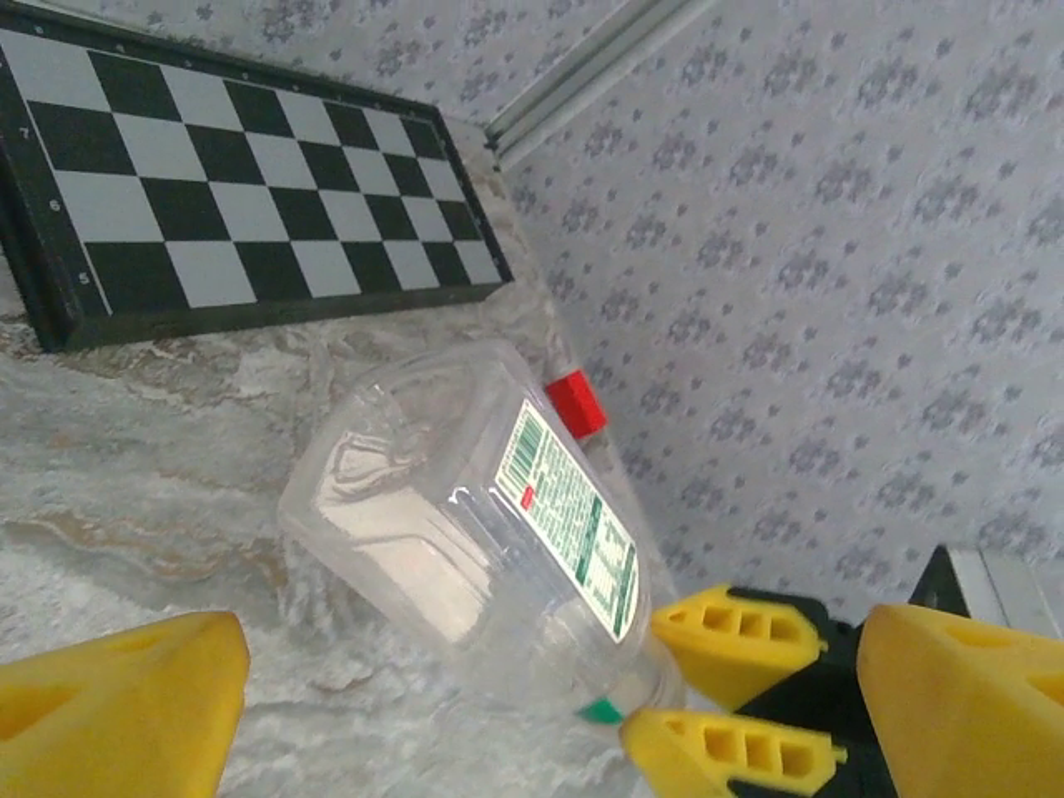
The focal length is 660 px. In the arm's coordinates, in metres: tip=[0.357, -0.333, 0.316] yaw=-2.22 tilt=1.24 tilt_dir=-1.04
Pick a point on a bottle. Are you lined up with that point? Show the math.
Bottle: at (466, 516)
Going straight down, the gripper lands at: (0, 780)
Offset right in the image ≈ 0.015 m
Offset up in the image ≈ 0.038 m
Image right, in the arm's axes = (cos(yaw), sin(yaw)) = (cos(-2.22), sin(-2.22)) = (-0.605, -0.797)
Image up, in the arm's axes = (-sin(yaw), cos(yaw)) = (0.797, -0.605)
Move = offset right * image right + offset up * image up = 0.015 * (-0.605, -0.797) + 0.038 * (0.797, -0.605) = (0.021, -0.035) m
New position = tip + move = (0.357, -0.333) + (0.021, -0.035) = (0.378, -0.368) m
Distance to move = sqrt(0.021^2 + (-0.035)^2) = 0.041 m
Lined up (within 0.02 m)? 0.041 >= 0.02, so no
